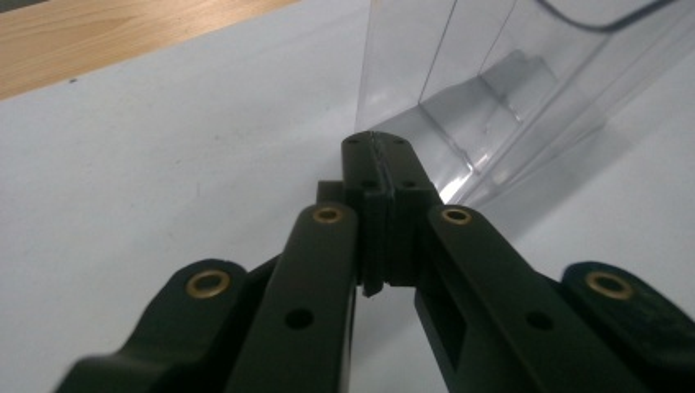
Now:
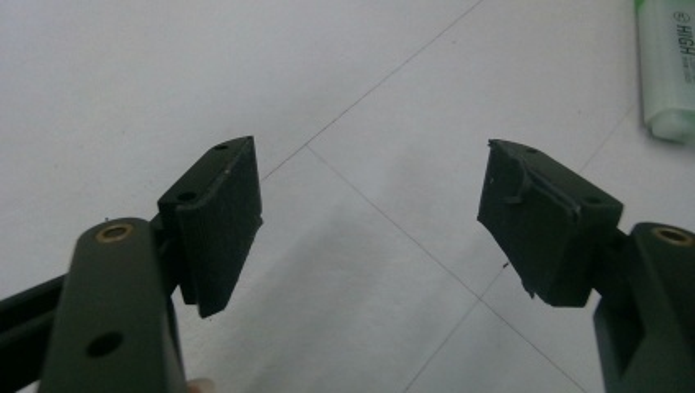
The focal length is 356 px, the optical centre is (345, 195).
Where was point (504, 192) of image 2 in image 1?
on the gripper
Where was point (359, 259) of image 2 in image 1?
out of view
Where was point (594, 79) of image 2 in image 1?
out of view
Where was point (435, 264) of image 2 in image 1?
out of view
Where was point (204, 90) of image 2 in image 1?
out of view
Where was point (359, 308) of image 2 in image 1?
out of view
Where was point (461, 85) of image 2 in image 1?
out of view
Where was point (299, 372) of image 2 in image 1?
out of view
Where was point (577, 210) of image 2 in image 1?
on the gripper
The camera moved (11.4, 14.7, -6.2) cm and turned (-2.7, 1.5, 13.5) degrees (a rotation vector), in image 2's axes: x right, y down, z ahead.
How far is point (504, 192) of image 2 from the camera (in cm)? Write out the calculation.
In image 1: it moves with the camera, so can't triangulate
Depth ≈ 9.5 cm
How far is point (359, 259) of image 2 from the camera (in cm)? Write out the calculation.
In image 1: out of view, so can't triangulate
Depth ≈ 13.3 cm
